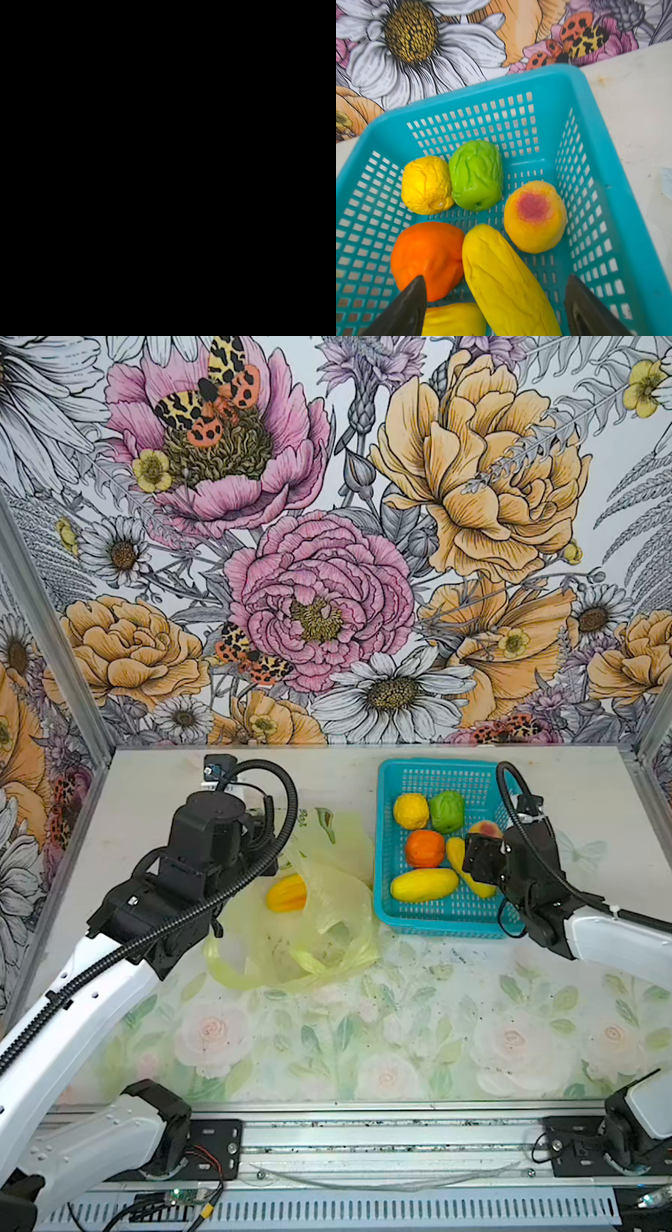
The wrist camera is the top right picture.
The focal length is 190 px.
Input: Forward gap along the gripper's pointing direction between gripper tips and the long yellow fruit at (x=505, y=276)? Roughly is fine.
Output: 5 cm
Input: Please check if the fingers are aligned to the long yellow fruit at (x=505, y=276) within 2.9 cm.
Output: no
